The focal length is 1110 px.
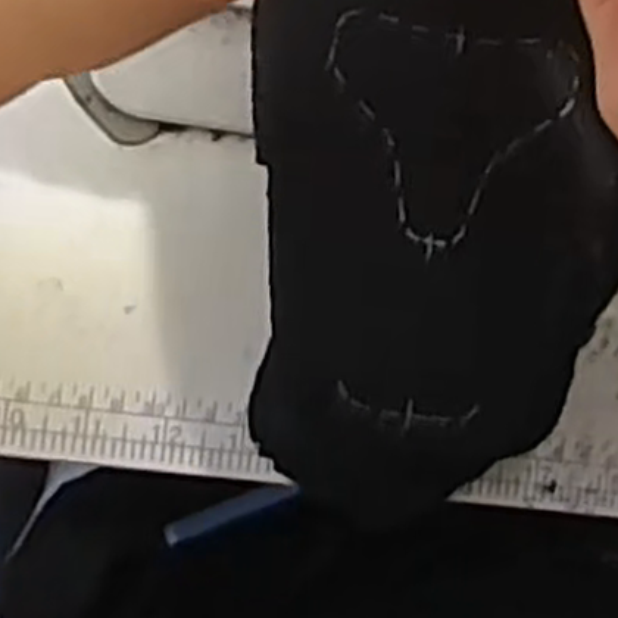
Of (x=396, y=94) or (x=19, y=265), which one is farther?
(x=19, y=265)

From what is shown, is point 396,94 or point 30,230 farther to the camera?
point 30,230

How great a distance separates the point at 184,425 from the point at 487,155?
14.2 centimetres

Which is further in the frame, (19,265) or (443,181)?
(19,265)

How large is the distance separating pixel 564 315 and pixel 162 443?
14.4 cm

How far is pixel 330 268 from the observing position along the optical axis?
324 mm

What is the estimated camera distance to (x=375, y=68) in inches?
12.51

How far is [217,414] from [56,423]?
5.3cm

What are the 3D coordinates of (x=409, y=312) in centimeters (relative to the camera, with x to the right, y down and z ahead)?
(2.9, 0.1, 32.2)

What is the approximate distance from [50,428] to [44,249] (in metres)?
0.060

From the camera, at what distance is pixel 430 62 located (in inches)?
12.47

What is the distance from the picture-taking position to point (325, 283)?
325mm

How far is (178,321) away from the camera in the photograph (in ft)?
1.269

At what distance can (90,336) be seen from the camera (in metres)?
0.387

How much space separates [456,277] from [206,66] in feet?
0.396

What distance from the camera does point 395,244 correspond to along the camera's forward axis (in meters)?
0.321

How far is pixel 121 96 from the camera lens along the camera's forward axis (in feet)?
1.268

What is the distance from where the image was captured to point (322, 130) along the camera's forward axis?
0.322 m

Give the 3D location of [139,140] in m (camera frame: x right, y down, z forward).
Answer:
(-0.055, -0.056, 0.388)

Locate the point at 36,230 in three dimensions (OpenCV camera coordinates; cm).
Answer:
(-8.9, -2.5, 38.8)

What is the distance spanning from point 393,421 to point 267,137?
0.294ft
